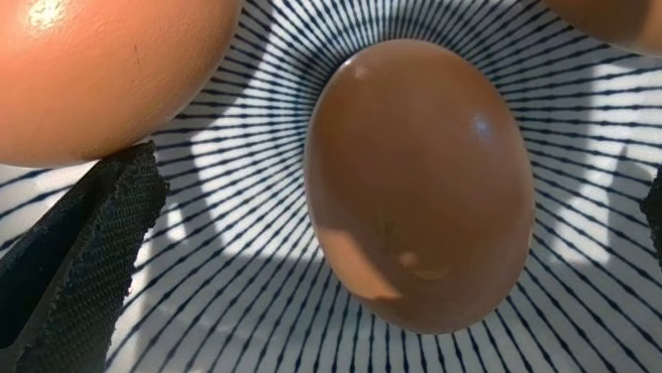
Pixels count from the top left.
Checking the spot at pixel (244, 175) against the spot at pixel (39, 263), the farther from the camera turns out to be the spot at pixel (244, 175).
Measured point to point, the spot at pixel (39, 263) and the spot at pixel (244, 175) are 2.6 inches apart.
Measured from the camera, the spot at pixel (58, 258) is 3.6 inches away.
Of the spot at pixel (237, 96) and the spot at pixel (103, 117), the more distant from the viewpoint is the spot at pixel (237, 96).
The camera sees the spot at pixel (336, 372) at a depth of 6.4 inches.
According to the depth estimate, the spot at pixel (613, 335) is 6.1 inches from the camera.
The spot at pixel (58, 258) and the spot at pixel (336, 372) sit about 3.5 inches from each other.
